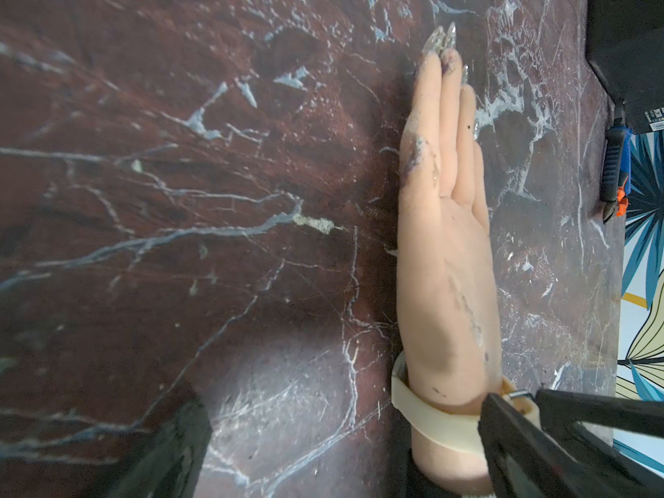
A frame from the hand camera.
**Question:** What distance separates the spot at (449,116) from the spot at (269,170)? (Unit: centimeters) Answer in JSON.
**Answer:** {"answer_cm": 9.4}

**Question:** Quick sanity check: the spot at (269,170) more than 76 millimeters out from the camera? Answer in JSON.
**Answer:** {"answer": true}

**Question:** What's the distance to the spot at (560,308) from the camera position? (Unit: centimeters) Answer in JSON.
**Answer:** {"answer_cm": 31.6}

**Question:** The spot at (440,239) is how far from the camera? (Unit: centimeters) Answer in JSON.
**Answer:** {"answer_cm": 11.5}

